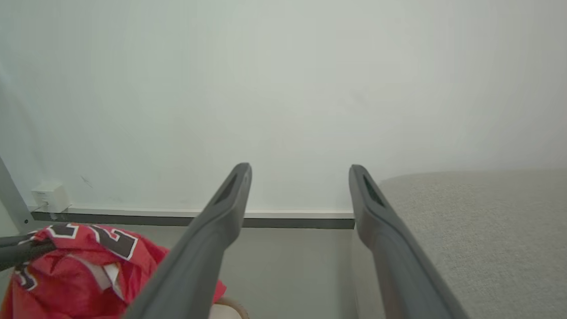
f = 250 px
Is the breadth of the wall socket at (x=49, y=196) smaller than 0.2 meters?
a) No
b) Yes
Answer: b)
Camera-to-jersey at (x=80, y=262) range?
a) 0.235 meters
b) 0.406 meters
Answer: a)
